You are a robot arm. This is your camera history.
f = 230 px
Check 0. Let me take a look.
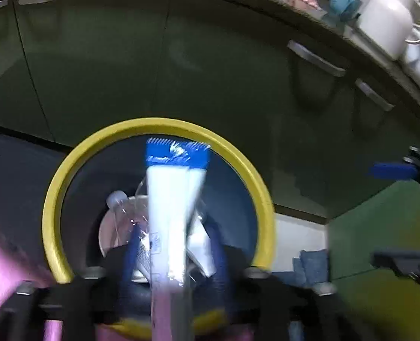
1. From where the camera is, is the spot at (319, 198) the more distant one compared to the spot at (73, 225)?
Yes
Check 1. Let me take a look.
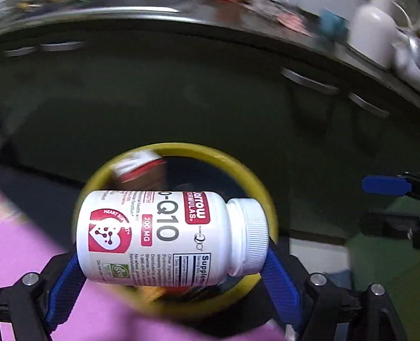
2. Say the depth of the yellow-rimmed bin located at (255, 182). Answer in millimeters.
The camera is 308 millimeters from the yellow-rimmed bin located at (255, 182).
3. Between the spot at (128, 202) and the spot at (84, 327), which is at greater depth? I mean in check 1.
Farther: the spot at (84, 327)
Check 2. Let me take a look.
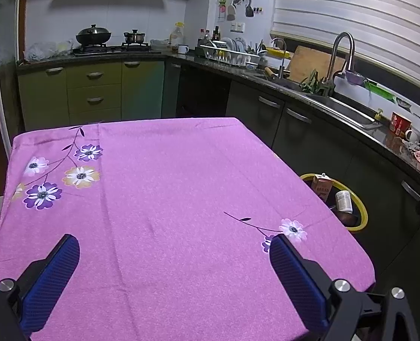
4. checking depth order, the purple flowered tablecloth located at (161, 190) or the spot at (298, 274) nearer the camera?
That's the spot at (298, 274).
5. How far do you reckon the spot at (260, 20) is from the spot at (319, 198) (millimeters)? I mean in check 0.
Looks like 744 millimeters.
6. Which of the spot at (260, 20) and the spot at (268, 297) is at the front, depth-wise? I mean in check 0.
Pretty sure it's the spot at (268, 297).
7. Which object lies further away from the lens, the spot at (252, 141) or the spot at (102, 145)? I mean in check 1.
I'd go with the spot at (102, 145).
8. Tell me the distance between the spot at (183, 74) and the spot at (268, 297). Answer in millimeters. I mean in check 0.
Approximately 505 millimeters.
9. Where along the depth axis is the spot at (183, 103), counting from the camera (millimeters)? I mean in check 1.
Approximately 574 millimeters.
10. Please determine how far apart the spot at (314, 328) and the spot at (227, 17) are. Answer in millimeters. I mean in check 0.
About 452 millimeters.
